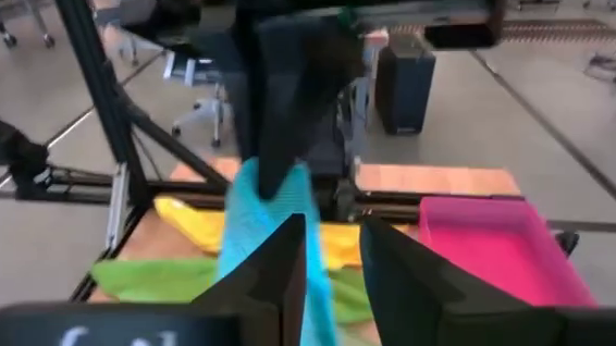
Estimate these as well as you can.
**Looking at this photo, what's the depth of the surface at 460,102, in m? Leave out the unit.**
3.040

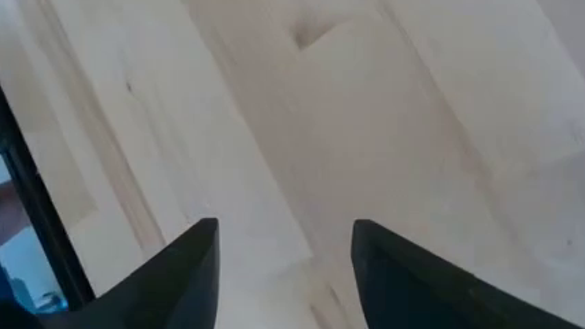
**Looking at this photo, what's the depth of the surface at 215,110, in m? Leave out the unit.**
0.252

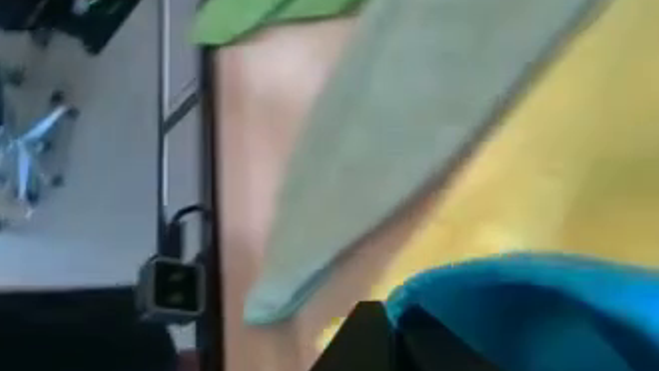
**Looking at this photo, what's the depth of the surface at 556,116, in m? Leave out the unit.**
0.313

